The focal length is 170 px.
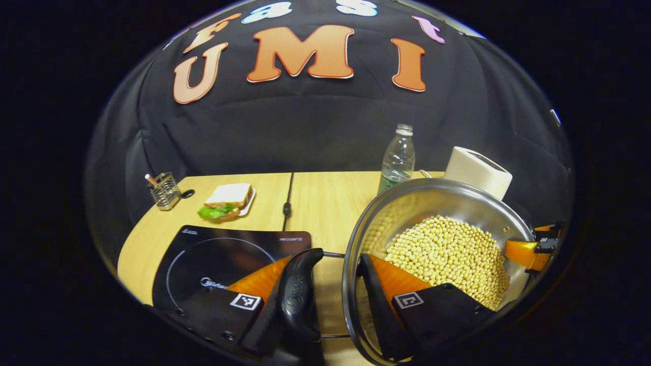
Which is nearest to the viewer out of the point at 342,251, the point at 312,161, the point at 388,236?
the point at 388,236

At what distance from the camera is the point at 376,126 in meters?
0.495

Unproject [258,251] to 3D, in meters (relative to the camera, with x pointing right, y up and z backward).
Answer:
(-0.101, -0.115, -0.208)

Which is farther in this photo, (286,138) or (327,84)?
(286,138)

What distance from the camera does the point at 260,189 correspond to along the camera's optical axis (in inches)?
18.27

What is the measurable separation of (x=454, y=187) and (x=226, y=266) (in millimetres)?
364

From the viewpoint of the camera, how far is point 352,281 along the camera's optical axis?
0.090 metres

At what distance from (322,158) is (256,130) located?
0.855 feet

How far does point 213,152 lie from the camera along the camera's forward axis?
51.7 centimetres

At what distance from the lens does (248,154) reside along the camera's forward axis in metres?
0.538

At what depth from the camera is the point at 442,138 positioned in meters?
0.511

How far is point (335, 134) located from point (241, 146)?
0.343 meters

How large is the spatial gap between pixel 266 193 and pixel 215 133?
0.346 meters

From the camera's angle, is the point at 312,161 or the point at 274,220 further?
the point at 312,161

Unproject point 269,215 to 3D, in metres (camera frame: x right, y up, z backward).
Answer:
(-0.131, -0.085, -0.358)

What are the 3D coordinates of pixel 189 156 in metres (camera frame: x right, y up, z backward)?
(-0.600, 0.141, -0.511)

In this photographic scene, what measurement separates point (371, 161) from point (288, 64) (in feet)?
1.609

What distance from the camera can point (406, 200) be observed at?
186 mm

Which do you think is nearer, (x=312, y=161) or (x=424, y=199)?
(x=424, y=199)

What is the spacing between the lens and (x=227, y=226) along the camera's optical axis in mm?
306

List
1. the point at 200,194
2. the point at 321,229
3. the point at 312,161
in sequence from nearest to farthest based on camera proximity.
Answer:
the point at 321,229 → the point at 200,194 → the point at 312,161

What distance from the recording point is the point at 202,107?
0.403 meters

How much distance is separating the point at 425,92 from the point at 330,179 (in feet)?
1.694
